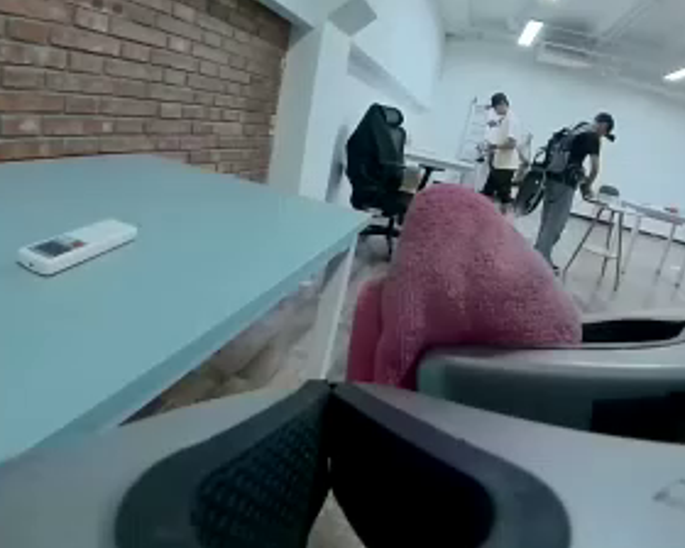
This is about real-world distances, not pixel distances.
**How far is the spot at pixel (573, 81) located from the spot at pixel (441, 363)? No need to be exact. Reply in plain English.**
~6537 millimetres

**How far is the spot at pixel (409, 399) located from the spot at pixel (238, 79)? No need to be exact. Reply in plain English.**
~1605 millimetres

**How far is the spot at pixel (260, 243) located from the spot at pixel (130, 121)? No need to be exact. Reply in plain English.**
~780 millimetres

